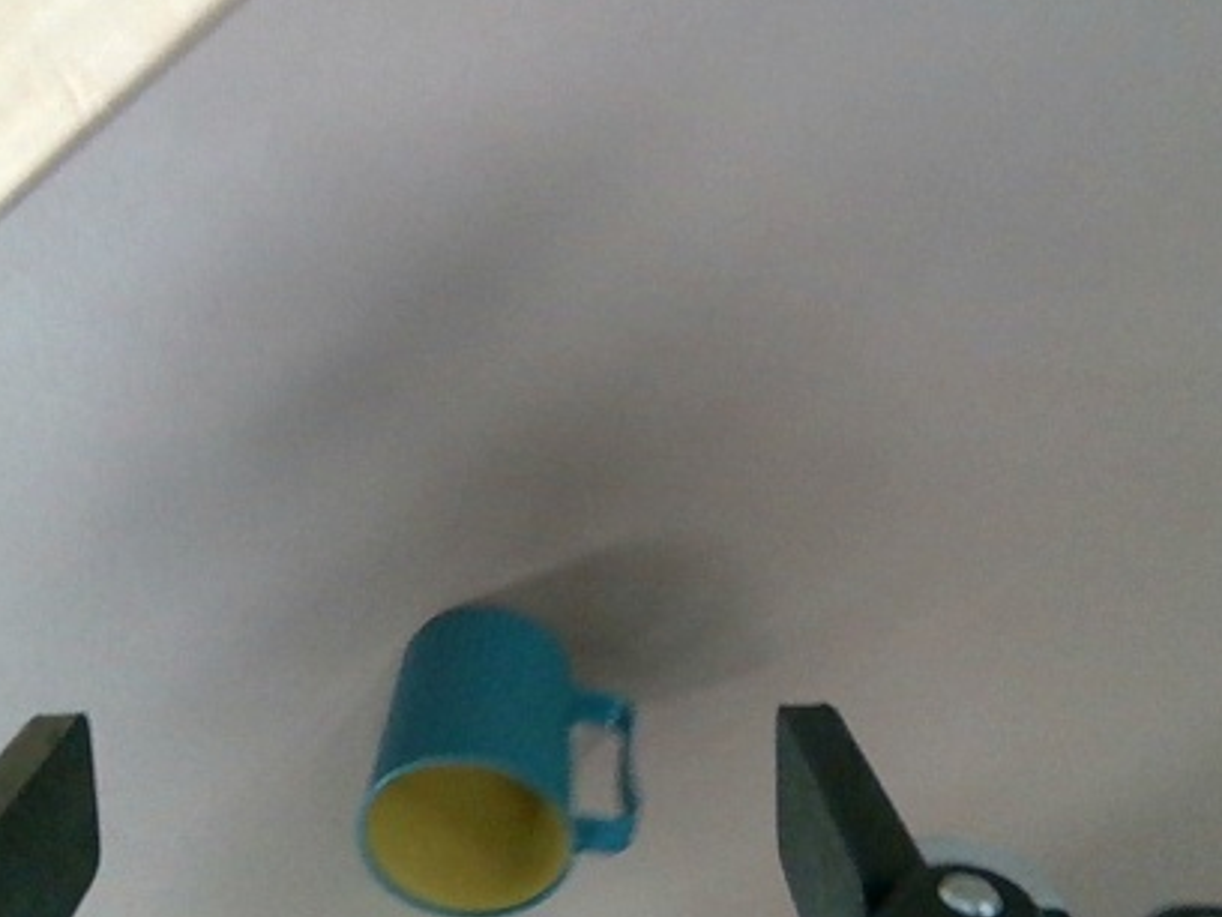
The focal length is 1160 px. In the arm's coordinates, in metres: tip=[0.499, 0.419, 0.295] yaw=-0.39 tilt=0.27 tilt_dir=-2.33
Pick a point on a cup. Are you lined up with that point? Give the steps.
Cup: at (471, 831)
Spot straight below the gripper: (555, 177)
Gap right in the picture ~ -0.028 m
Gap up in the picture ~ -0.234 m
Picture right, in the arm's axes = (cos(yaw), sin(yaw)) = (cos(-0.39), sin(-0.39)) = (0.925, -0.380)
Picture up, in the arm's axes = (-sin(yaw), cos(yaw)) = (0.380, 0.925)
Move = gap right * picture right + gap up * picture up = -0.028 * (0.925, -0.380) + (-0.234) * (0.380, 0.925) = (-0.115, -0.206) m
Target = tip + move = (0.499, 0.419) + (-0.115, -0.206) = (0.384, 0.213) m
Distance to move = sqrt((-0.115)**2 + (-0.206)**2) = 0.236 m
Lined up (within 0.02 m)? 0.236 >= 0.02, so no
